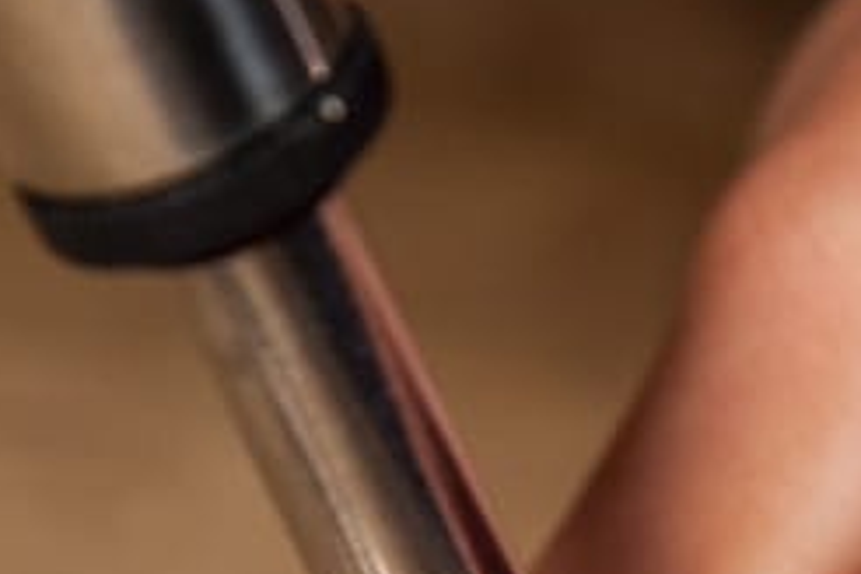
The black rubber grip @ 232,176 is less than 50 cm from camera, true? Answer: Yes
How far is the spot at pixel 803,414 from me, looking through this camera? Answer: 33.8 cm
Report the depth difference of the spot at pixel 747,232 with respect to the spot at pixel 54,183. Answer: 7.9 cm
Please compute the straight-line distance between the spot at pixel 747,232 and the spot at pixel 803,414. Answer: 1.6 cm
Estimate depth: the spot at pixel 757,253. Answer: 34.5 cm
